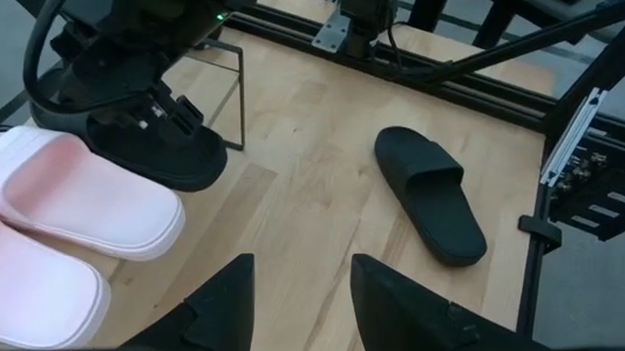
> My fingers vs the pink slide seen at (28, 173): how far apart, left to right (mm)? Tell me briefly.
Roughly 226 mm left for the pink slide seen at (28, 173).
> How much reach is still needed along the approach axis to get level with the pink slide seen at (28, 173) (mm)? Tell me briefly.
Roughly 225 mm.
